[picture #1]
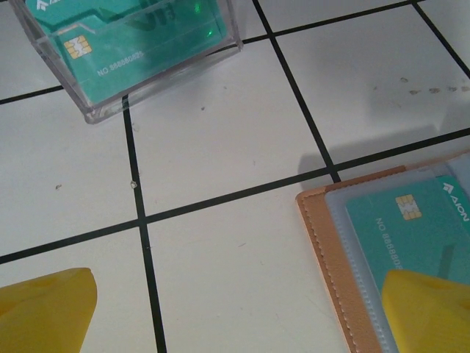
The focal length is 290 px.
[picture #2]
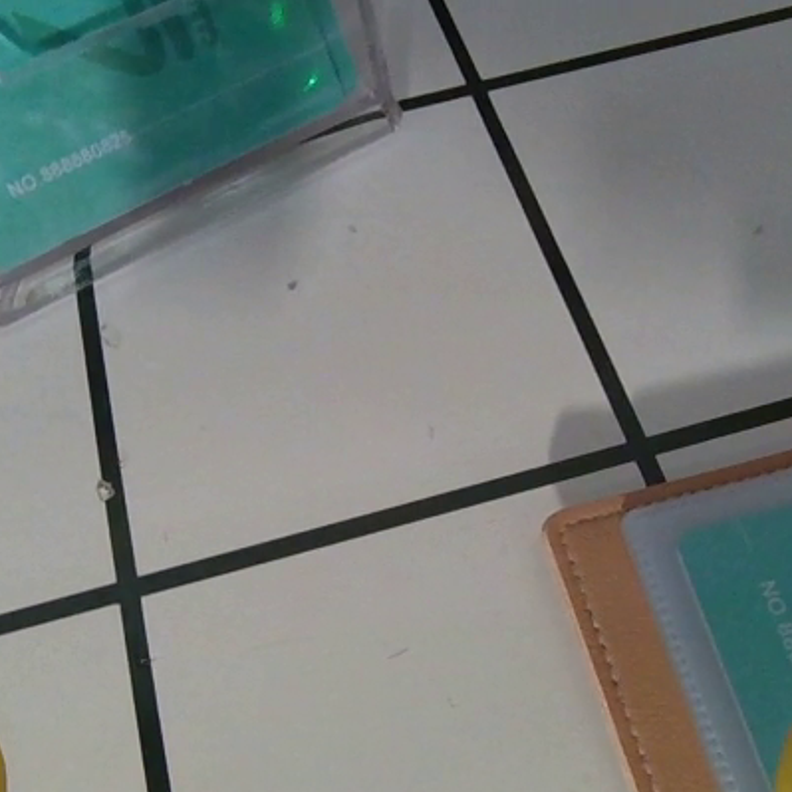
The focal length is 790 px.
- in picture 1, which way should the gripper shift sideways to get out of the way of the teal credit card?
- right
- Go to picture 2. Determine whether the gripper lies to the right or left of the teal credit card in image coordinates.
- right
